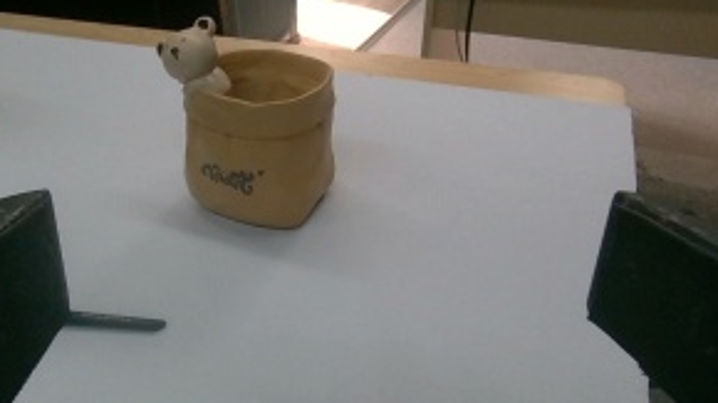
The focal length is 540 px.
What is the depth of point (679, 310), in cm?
7.4
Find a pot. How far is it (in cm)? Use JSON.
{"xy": [261, 142], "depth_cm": 26.5}
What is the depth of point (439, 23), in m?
1.55
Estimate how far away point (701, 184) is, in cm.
149.2
